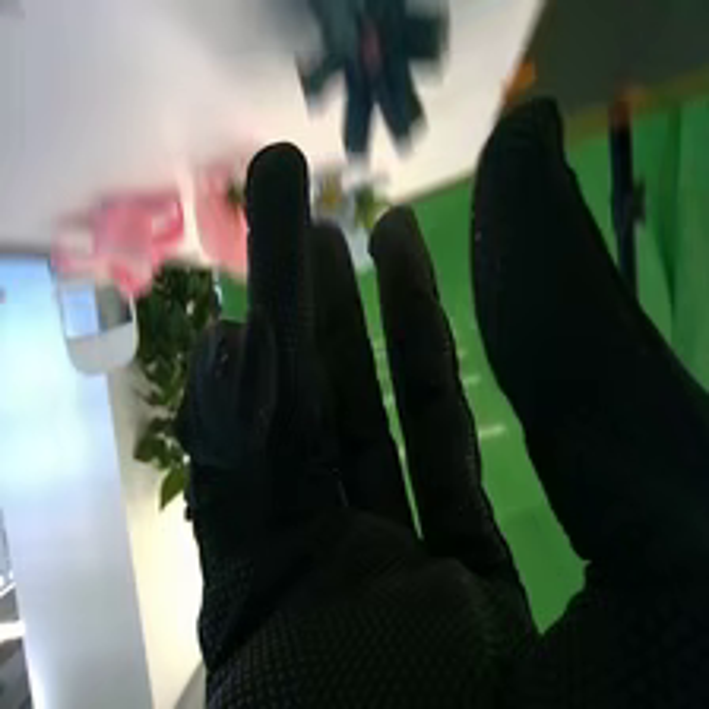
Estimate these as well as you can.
A string stretched from pixel 125,378 to pixel 61,590 would measure 1.0 metres.
Subtracting the depth of pixel 634,194 from that of pixel 150,577 gives 2.3 metres.
The segment joining pixel 74,311 and pixel 121,384 has a length of 0.4 metres.
From where the picture was taken, pixel 125,378 is about 2.6 metres away.
